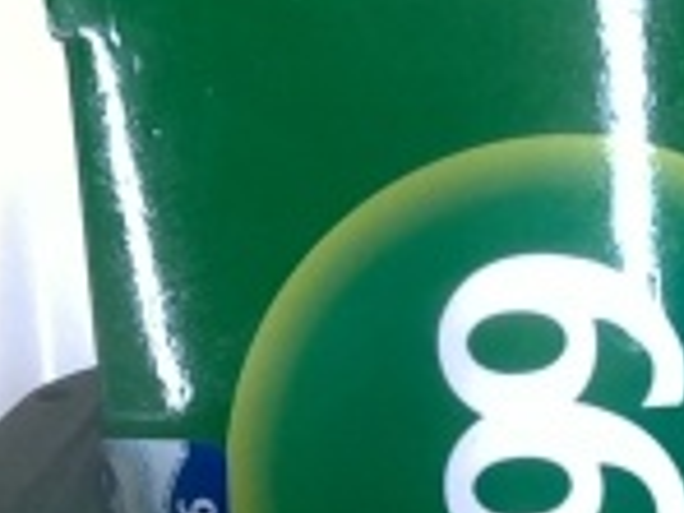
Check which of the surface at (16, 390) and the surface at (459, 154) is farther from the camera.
The surface at (16, 390).

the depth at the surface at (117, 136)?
8.3 centimetres.

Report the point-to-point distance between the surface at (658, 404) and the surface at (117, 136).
4.8 centimetres.

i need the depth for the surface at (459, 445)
8.0 centimetres.

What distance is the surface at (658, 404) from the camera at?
7.8 centimetres.

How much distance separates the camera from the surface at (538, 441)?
7.9 centimetres.

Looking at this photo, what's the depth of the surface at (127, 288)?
8.4 centimetres.

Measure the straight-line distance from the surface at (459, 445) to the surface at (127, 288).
3.0 centimetres.

